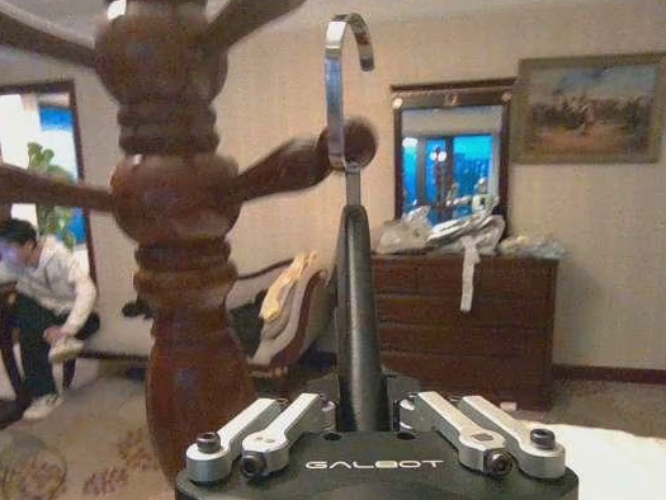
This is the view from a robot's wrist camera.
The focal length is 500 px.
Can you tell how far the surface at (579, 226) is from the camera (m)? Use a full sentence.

Relative to the camera, the surface at (579, 226) sits at a depth of 3.17 m.

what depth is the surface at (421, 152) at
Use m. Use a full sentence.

In camera coordinates, the surface at (421, 152) has a depth of 3.27 m.

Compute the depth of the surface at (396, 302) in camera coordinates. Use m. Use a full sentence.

The surface at (396, 302) is at a depth of 2.98 m.

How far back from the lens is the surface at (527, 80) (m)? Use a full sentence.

The surface at (527, 80) has a depth from the camera of 3.10 m.

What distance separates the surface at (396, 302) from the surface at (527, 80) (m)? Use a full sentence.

Between the surface at (396, 302) and the surface at (527, 80), the distance is 1.58 m.

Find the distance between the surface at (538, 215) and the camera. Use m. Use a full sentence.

The surface at (538, 215) appears at a camera distance of 3.22 m.

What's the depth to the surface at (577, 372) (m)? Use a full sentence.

In this image, the depth of the surface at (577, 372) is roughly 3.28 m.

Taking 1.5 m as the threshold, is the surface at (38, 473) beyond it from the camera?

yes

